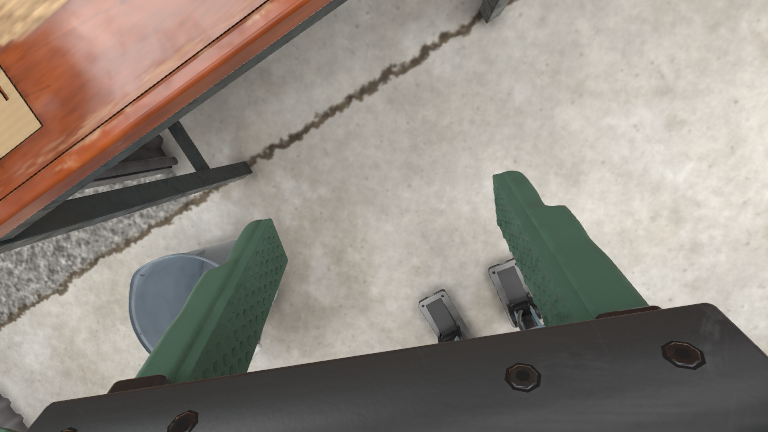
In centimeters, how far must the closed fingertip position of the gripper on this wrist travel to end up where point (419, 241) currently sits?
104.1

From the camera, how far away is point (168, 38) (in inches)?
14.24

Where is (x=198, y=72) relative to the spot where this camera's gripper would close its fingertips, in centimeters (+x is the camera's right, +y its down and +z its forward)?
(-16.5, -12.9, 21.2)

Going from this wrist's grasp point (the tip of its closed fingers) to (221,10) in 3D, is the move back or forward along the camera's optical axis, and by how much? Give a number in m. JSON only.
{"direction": "forward", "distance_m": 0.198}

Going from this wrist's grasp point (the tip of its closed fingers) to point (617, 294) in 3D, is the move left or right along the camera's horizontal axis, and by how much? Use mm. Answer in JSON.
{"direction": "right", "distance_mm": 46}

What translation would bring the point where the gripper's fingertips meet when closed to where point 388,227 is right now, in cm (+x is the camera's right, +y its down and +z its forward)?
(1.3, 3.2, 103.5)

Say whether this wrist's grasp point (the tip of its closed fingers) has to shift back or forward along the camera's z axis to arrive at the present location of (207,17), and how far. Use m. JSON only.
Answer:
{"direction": "forward", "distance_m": 0.201}

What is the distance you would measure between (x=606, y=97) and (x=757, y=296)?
2.240 feet

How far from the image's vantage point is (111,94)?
38.0 cm

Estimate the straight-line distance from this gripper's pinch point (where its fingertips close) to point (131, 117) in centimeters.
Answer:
34.1

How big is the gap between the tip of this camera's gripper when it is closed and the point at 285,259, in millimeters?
42

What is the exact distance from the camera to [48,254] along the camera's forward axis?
135.3 centimetres

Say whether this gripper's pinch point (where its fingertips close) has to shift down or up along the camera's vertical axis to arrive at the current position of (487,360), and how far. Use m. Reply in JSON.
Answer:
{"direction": "down", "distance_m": 0.020}

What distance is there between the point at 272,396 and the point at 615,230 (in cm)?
123.0

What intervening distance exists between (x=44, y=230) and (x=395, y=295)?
865 mm

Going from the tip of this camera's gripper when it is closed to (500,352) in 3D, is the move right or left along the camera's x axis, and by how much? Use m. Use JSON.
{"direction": "right", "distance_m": 0.017}

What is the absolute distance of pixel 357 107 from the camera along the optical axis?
1121mm

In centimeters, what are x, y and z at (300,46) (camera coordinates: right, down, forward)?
(-22.4, -45.6, 110.3)

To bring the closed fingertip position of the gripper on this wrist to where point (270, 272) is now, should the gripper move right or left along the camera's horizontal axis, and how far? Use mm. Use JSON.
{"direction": "left", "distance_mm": 39}

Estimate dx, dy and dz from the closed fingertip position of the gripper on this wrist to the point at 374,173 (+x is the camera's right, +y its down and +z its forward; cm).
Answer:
(-2.7, -12.1, 100.4)
